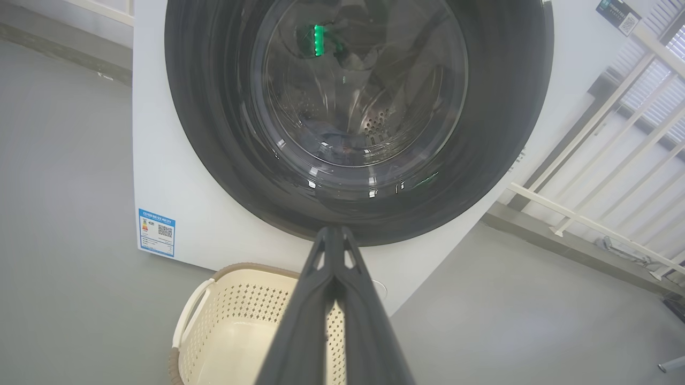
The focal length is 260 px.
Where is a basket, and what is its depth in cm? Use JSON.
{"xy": [222, 340], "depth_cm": 48.0}
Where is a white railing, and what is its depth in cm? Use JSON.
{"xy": [588, 213], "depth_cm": 159.2}
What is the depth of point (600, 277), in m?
1.55
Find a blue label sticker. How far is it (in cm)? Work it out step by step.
Pixel: (158, 226)
Edge pixels: (139, 232), (174, 234)
Span in the image = √((174 - 139)² + (234 - 232)²) = 35 px
Physical span ≈ 7.0 cm
Distance = focal length × physical span / span in the image = 260 × 7.0 / 35 = 52.0 cm
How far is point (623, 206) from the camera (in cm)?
154.8
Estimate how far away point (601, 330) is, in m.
1.07
